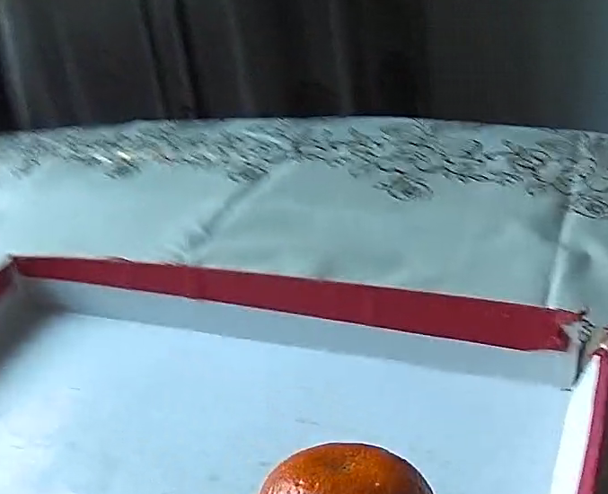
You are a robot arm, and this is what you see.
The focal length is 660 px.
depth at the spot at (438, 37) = 121.6 cm
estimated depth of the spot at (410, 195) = 42.3 cm
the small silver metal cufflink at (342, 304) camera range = Can't see any small silver metal cufflink
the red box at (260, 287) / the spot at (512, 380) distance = 11.7 cm
